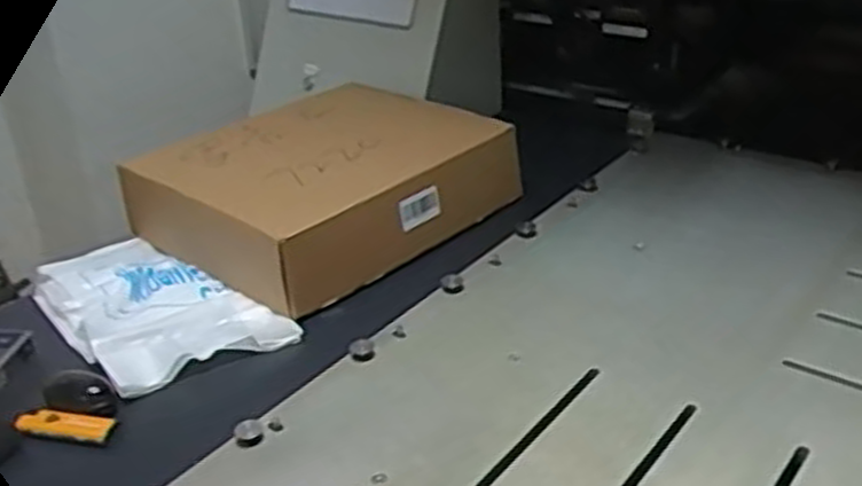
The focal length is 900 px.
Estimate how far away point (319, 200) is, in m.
0.894
